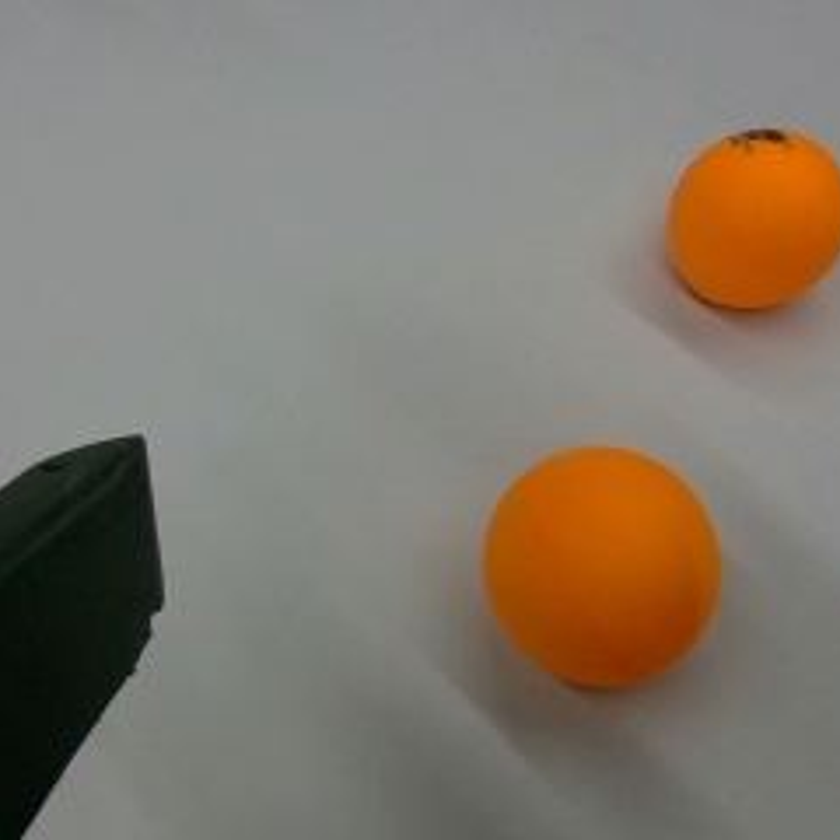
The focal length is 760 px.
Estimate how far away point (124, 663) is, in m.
0.072
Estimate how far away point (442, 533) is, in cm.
15.4
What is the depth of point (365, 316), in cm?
18.1
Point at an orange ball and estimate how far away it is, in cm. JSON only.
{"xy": [600, 544], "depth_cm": 11.6}
